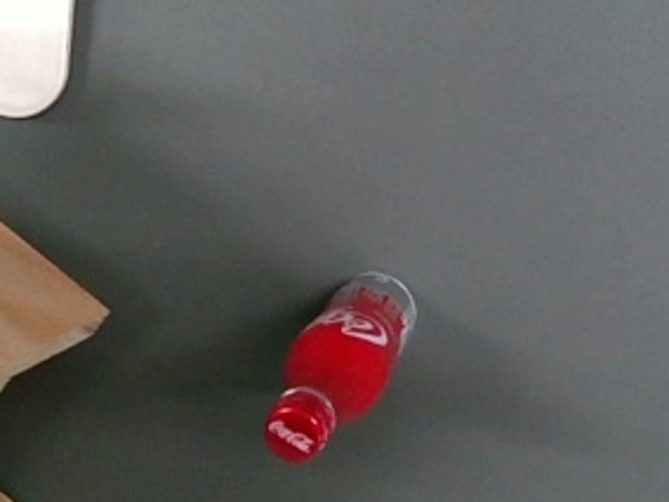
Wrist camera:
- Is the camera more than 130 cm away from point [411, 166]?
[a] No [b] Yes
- a
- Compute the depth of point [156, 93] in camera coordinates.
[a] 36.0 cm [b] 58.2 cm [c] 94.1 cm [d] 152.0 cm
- b
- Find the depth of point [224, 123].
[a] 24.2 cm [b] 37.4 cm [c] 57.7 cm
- c
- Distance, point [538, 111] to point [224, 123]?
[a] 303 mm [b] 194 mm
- b
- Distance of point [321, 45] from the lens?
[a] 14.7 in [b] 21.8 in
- b
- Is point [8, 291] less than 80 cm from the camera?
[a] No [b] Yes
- b
